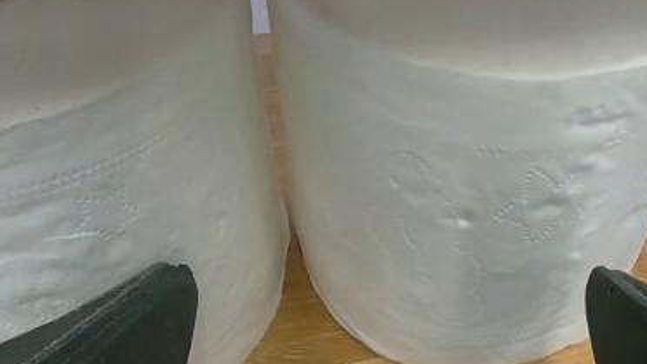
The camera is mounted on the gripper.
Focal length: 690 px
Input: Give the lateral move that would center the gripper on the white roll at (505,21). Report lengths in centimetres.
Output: Centering the tool tip on the white roll at (505,21) calls for a sideways translation of 2.2 centimetres to the right.
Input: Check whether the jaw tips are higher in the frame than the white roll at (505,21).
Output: No.
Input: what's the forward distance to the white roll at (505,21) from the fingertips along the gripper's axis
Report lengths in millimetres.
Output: Depth-wise, along the approach, the white roll at (505,21) lies in front of the fingers by 22 millimetres.
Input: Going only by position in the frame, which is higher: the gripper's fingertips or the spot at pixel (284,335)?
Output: In the frame, the gripper's fingertips appear higher than the spot at pixel (284,335).
